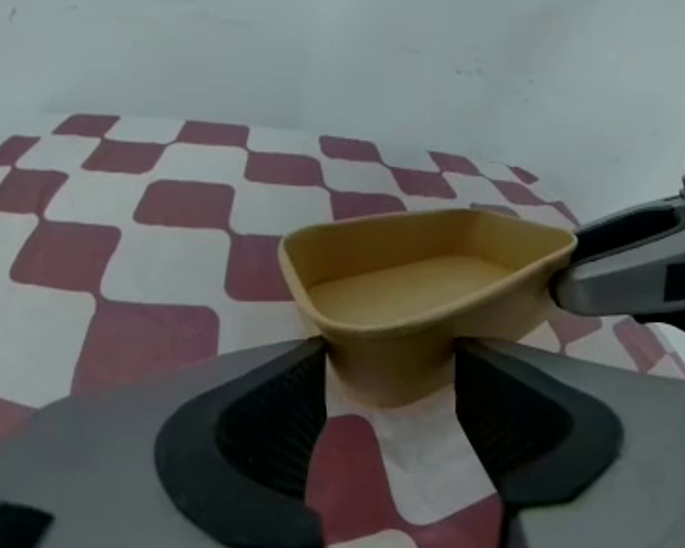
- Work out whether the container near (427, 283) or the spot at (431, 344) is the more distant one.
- I think the container near (427, 283).
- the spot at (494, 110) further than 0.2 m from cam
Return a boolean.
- True
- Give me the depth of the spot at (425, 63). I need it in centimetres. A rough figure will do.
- I'd estimate 47 cm.
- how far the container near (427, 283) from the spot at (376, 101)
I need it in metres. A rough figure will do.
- About 0.60 m apart.
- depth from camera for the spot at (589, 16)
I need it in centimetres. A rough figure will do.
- The spot at (589, 16) sits about 24 cm away.
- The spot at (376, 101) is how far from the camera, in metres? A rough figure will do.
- That's 0.59 m.
